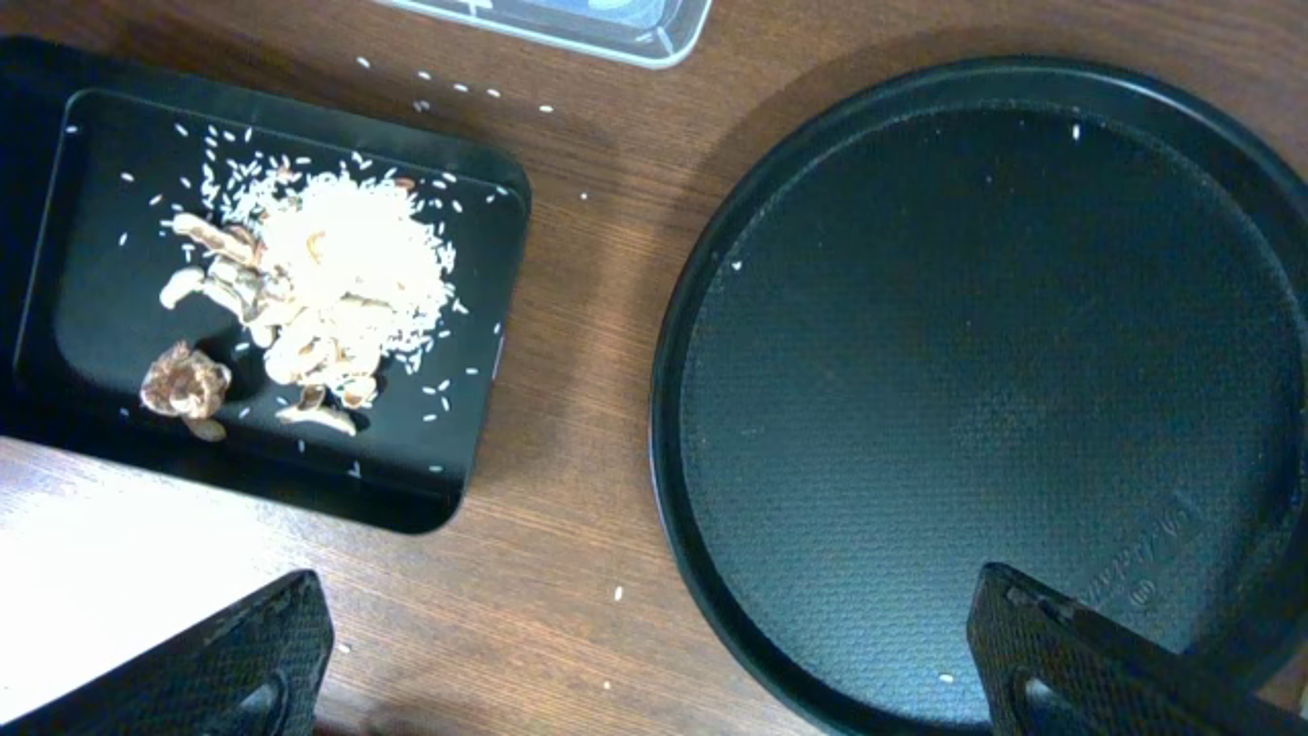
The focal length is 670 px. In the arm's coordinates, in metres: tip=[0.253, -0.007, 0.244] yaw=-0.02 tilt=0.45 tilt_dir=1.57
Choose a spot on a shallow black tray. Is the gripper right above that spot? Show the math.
Shallow black tray: at (92, 109)
Where the gripper would land: (656, 432)
Offset right in the image ≈ -0.298 m
Offset up in the image ≈ 0.165 m
Image right, in the arm's axes = (cos(yaw), sin(yaw)) = (cos(-0.02), sin(-0.02)) = (1.000, -0.020)
Image up, in the arm's axes = (-sin(yaw), cos(yaw)) = (0.020, 1.000)
Move = offset right × image right + offset up × image up = -0.298 × (1.000, -0.020) + 0.165 × (0.020, 1.000) = (-0.295, 0.171) m
New position = tip + move = (0.253, -0.007) + (-0.295, 0.171) = (-0.042, 0.164) m
Distance to move = √((-0.295)² + 0.171²) = 0.341 m
Lined up (within 0.02 m)? 0.341 ≥ 0.02, so no
